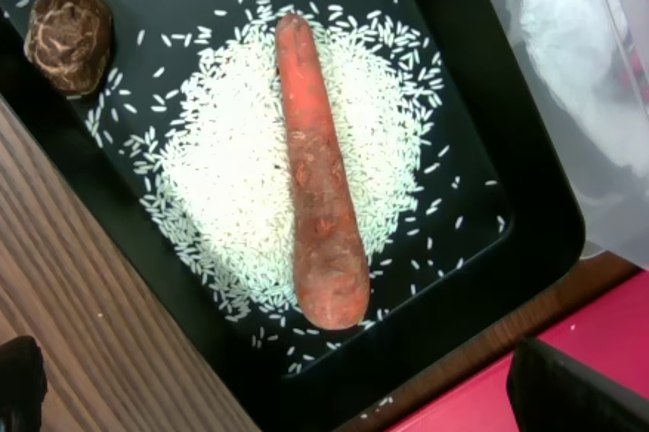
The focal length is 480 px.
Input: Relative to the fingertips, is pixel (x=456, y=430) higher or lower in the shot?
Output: Pixel (x=456, y=430) is lower in the shot.
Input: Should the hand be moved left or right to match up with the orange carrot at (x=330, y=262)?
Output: Should be right.
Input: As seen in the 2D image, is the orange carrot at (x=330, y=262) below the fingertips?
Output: No.
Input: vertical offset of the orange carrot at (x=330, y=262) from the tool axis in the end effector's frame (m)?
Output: It's 0.05 m down in the gripper's frame.
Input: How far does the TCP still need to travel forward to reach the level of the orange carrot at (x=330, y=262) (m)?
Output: 0.11 m forward.
